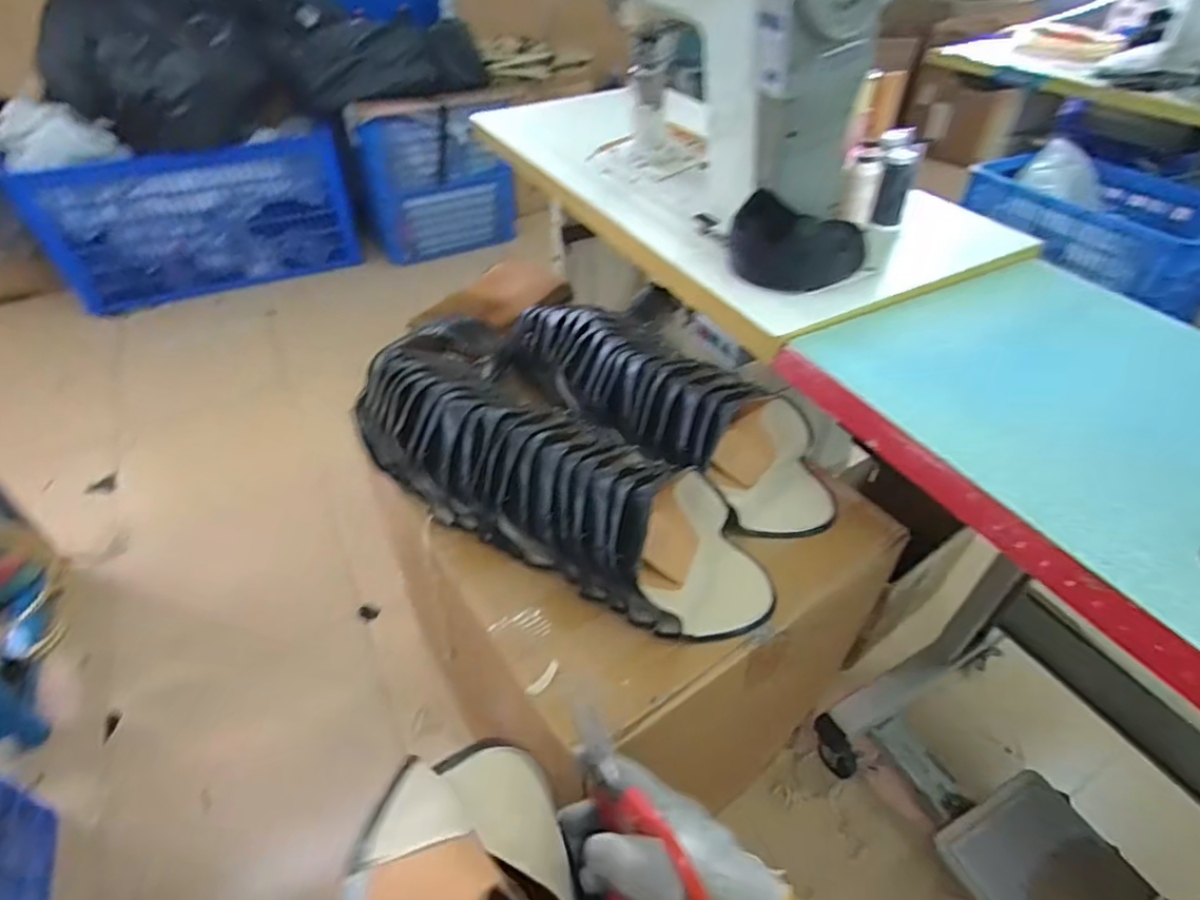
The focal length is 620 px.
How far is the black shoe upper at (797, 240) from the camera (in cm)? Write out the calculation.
Edge pixels: (733, 217), (861, 267)
Physical size ≈ 20.4 cm
Apparent size = √((861 - 733)² + (267 - 217)²) = 137 px
Depth = focal length × physical size / apparent size = 620 × 20.4 / 137 = 92.3 cm
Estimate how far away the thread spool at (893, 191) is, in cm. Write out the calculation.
Edge pixels: (909, 145), (883, 227)
Physical size ≈ 14.0 cm
Apparent size = √((909 - 883)² + (227 - 145)²) = 86 px
Depth = focal length × physical size / apparent size = 620 × 14.0 / 86 = 100.9 cm
